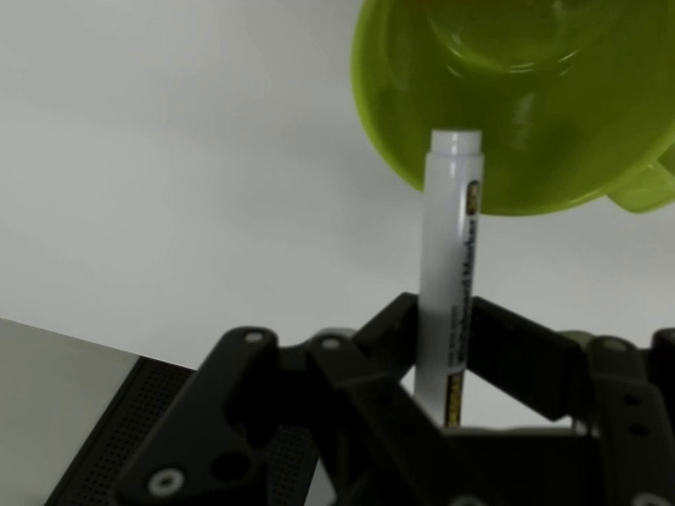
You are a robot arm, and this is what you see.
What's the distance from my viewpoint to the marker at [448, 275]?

about 13.9 centimetres

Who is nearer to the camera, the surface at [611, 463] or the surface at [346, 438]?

the surface at [611, 463]

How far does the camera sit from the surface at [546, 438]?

about 9.4 centimetres

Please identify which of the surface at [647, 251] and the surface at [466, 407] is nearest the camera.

the surface at [647, 251]

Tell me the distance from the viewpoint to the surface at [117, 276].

about 42.4 centimetres

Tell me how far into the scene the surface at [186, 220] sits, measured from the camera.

about 35.2 centimetres

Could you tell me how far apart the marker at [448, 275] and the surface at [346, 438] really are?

about 5.7 centimetres

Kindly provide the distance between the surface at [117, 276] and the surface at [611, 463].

about 41.2 centimetres

